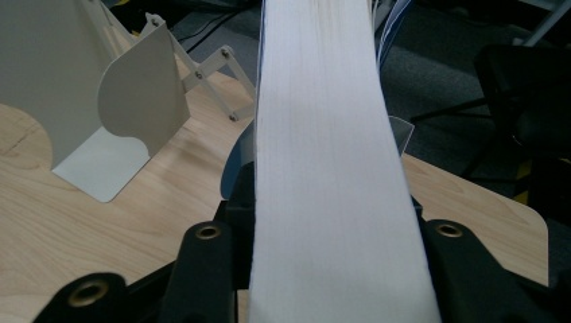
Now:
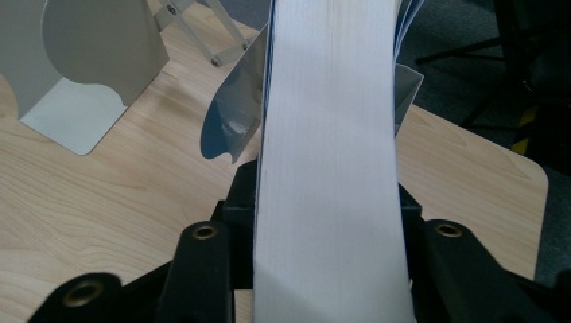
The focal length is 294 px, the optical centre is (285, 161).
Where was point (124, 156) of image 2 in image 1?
[143, 204]
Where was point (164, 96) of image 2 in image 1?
[183, 149]
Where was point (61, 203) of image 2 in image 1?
[80, 248]
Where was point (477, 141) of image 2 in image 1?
[473, 189]
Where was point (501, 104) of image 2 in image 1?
[496, 158]
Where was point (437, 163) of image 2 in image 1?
[437, 209]
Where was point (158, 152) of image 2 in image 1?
[175, 200]
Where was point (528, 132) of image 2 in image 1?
[527, 185]
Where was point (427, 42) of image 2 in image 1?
[419, 102]
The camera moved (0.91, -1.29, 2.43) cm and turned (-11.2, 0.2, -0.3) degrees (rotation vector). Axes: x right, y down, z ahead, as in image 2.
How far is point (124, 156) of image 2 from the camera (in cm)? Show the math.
Same point in image 1: (143, 204)
Lens distortion: small
With the camera's turn undone = (143, 204) rotated by (11.2, -0.2, 0.3) degrees = (143, 145)
Parallax in x = 143 - 124 = 19 px
Pixels from centre = 143 - 285 = -142 px
Depth = (focal length * move right - pixels from centre * move ahead) / parallax = (294 * 0.91 - (-142) * 2.43) / 19 = (267.54 - (-345.06)) / 19 = 612.6 / 19 = 32.2 cm
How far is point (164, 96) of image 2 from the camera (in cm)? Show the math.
Same point in image 1: (183, 149)
Lens distortion: small
With the camera's turn undone = (183, 149) rotated by (11.2, -0.2, 0.3) degrees = (179, 90)
Parallax in x = 179 - 164 = 15 px
Pixels from centre = 179 - 285 = -106 px
Depth = (focal length * move right - pixels from centre * move ahead) / parallax = (294 * 0.91 - (-106) * 2.43) / 15 = (267.54 - (-257.58)) / 15 = 525.12 / 15 = 35.0 cm
